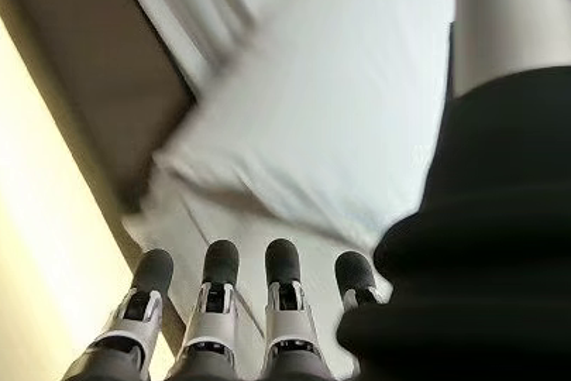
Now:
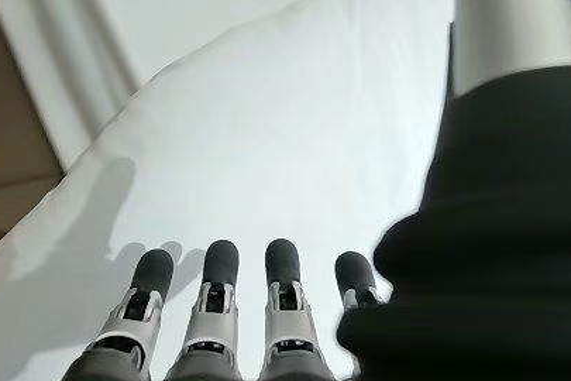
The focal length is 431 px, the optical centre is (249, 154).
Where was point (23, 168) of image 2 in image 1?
[159, 74]
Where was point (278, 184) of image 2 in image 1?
[350, 62]
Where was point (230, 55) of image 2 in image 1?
out of view
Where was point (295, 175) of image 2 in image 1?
[357, 59]
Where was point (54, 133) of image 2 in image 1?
[176, 50]
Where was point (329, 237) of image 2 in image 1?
[380, 90]
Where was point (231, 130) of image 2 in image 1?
[320, 33]
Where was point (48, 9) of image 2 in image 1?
out of view
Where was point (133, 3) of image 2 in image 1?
out of view
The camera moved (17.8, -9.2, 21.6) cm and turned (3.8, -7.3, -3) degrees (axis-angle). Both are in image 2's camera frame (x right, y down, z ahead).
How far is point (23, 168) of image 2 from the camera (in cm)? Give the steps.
In image 1: (159, 74)
Lens distortion: small
With the camera's turn undone = (159, 74) rotated by (-3.8, 7.3, 3) degrees = (219, 101)
Disparity in x = 219 − 23 = 196 px
Pixels from centre = 219 − 249 = -30 px
Depth = (focal length × move right − pixels from centre × move ahead) ÷ disparity = (431 × 17.8 − (-30) × 21.6) ÷ 196 = (7671.8 − (-648)) ÷ 196 = 8319.8 ÷ 196 = 42.4 cm
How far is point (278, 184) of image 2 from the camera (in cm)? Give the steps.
In image 1: (350, 62)
Lens distortion: small
With the camera's turn undone = (350, 62) rotated by (-3.8, 7.3, 3) degrees = (413, 95)
Disparity in x = 413 − 278 = 135 px
Pixels from centre = 413 − 249 = 164 px
Depth = (focal length × move right − pixels from centre × move ahead) ÷ disparity = (431 × 17.8 − 164 × 21.6) ÷ 135 = (7671.8 − 3542.4) ÷ 135 = 4129.4 ÷ 135 = 30.6 cm
